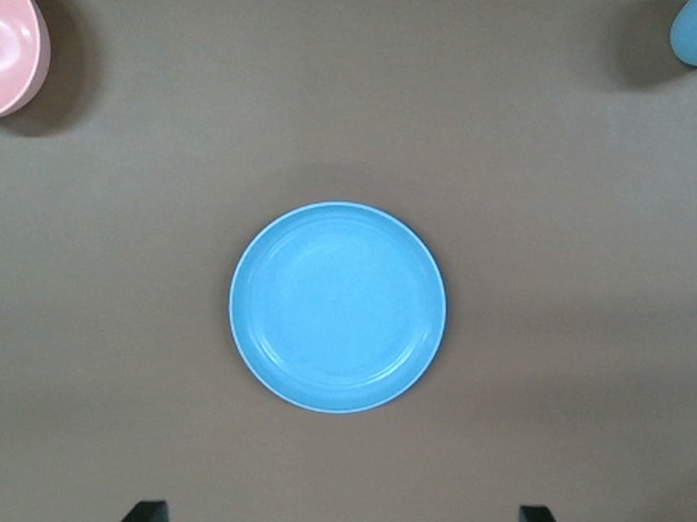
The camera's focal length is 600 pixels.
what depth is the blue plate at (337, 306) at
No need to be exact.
Close to 56 cm.
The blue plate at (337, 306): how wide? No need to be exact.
Just about 20 cm.
